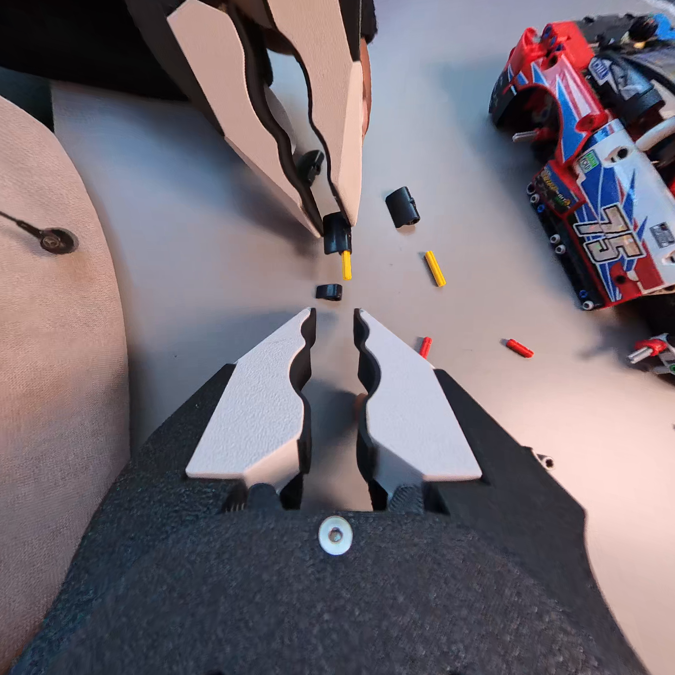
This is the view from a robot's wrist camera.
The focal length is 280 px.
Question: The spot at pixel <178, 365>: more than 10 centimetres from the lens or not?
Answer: yes

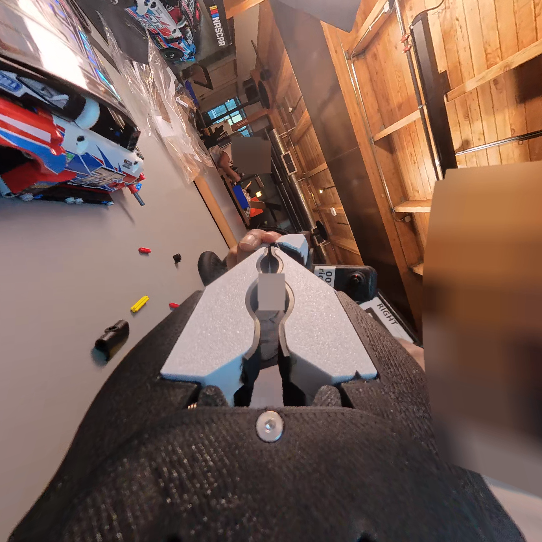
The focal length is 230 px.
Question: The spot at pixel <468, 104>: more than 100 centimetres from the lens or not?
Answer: yes

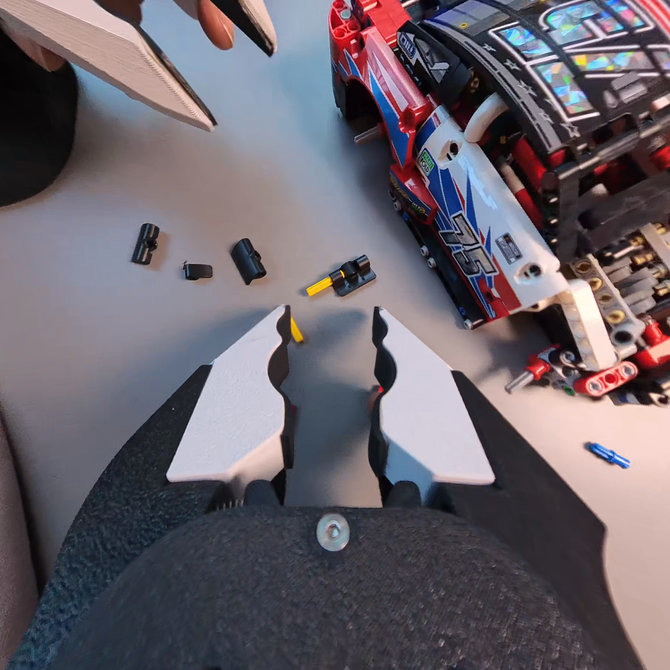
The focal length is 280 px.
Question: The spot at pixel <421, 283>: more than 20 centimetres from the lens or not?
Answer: no

